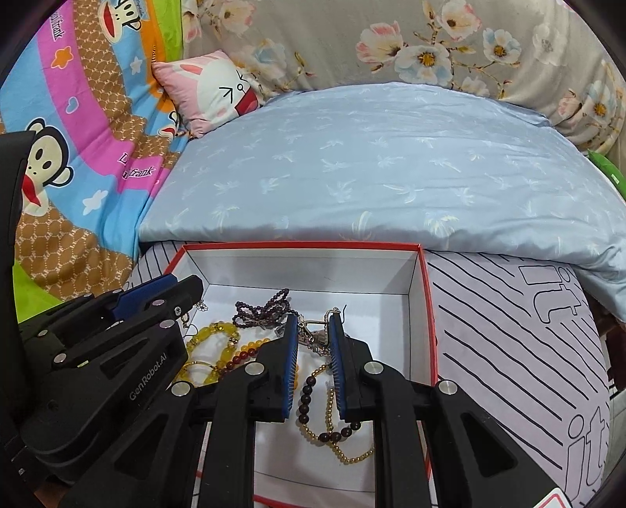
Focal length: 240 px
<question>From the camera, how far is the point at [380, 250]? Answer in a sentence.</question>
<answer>The depth is 18.5 centimetres.</answer>
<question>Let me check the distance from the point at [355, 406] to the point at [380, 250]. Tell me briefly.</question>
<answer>approx 13.9 centimetres</answer>
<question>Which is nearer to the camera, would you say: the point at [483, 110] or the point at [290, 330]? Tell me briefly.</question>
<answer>Looks like the point at [290, 330].</answer>
